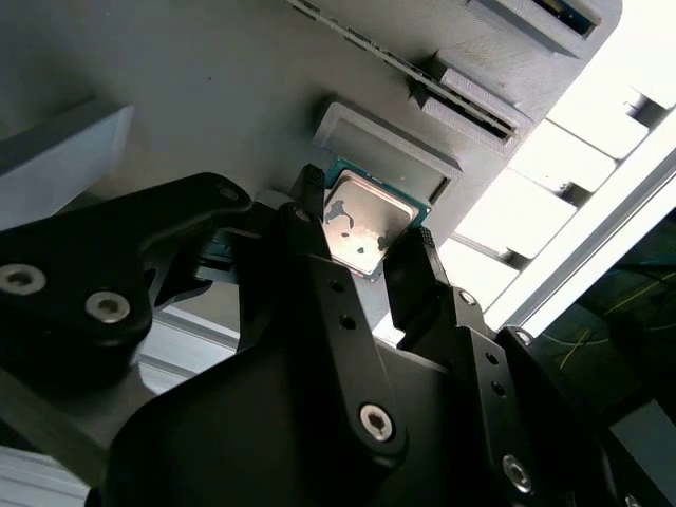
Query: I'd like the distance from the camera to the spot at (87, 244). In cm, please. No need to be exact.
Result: 7 cm
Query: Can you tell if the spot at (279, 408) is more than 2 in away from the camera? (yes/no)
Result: yes
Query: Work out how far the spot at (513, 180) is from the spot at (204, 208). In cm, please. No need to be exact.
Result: 14 cm
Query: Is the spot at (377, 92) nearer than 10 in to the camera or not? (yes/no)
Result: yes
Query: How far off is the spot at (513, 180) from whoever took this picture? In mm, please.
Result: 182 mm
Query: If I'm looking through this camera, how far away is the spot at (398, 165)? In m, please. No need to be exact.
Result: 0.16 m
